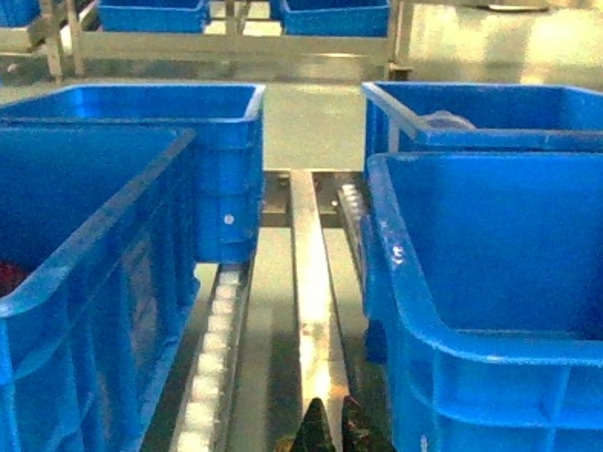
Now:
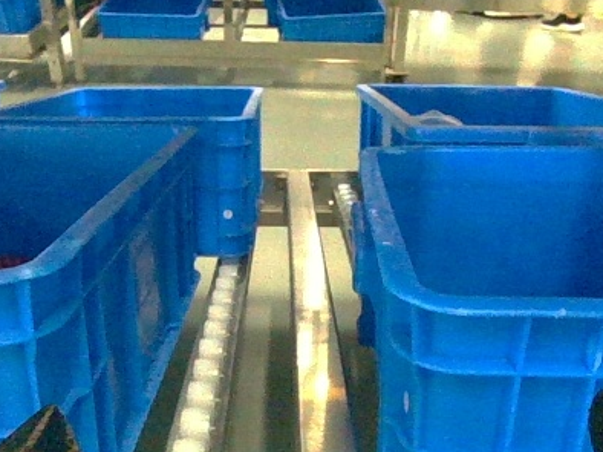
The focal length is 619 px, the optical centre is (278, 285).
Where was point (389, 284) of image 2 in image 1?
[408, 321]
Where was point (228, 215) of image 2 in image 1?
[230, 220]
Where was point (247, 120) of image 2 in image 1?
[249, 122]
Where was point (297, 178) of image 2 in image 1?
[300, 179]
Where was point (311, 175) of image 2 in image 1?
[314, 175]
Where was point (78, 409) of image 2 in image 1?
[64, 450]
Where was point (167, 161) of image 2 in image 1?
[164, 169]
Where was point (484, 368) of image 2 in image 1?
[515, 419]
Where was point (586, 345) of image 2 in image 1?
out of view
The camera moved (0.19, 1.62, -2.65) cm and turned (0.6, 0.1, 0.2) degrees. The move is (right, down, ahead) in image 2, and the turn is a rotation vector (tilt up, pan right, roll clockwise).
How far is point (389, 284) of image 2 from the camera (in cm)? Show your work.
Match in image 1: (408, 321)
Lens distortion: small
With the camera's turn undone = (408, 321) rotated by (-0.6, -0.1, -0.2) degrees = (407, 327)
Shift in y = 327 - 284 = 43 px
Pixels from centre = 327 - 285 = 42 px
Depth = (focal length * move down - pixels from centre * move ahead) / shift = (619 * 1.62 - 42 * (-2.65)) / 43 = (1002.78 - (-111.3)) / 43 = 1114.08 / 43 = 25.9 cm
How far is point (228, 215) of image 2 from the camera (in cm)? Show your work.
Match in image 1: (230, 220)
Lens distortion: small
With the camera's turn undone = (230, 220) rotated by (-0.6, -0.1, -0.2) degrees = (229, 227)
Shift in y = 227 - 215 = 12 px
Pixels from centre = 227 - 285 = -58 px
Depth = (focal length * move down - pixels from centre * move ahead) / shift = (619 * 1.62 - (-58) * (-2.65)) / 12 = (1002.78 - 153.7) / 12 = 849.08 / 12 = 70.8 cm
